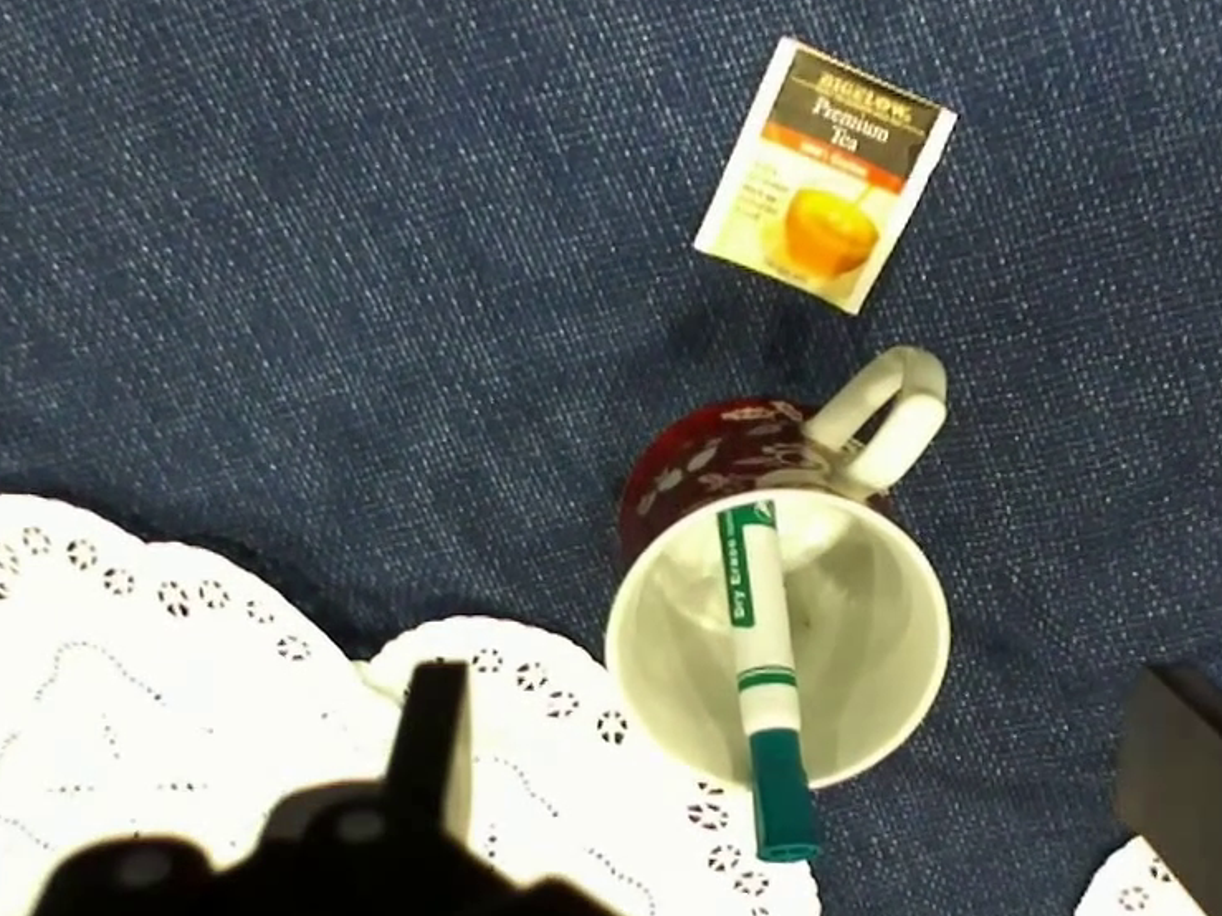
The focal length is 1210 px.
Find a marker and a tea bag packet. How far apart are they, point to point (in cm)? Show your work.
Marker: at (764, 658), depth: about 35.8 cm
Tea bag packet: at (829, 179), depth: about 36.4 cm
Difference in the image plane: about 14.5 cm
Depth difference = 36.4 - 35.8 = 0.6 cm
Total distance = sqrt(difference in the image plane^2 + depth difference^2) = sqrt(14.5^2 + 0.6^2) = 14.5 cm
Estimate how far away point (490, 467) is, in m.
0.411
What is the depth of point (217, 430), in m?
0.412
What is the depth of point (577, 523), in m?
0.418
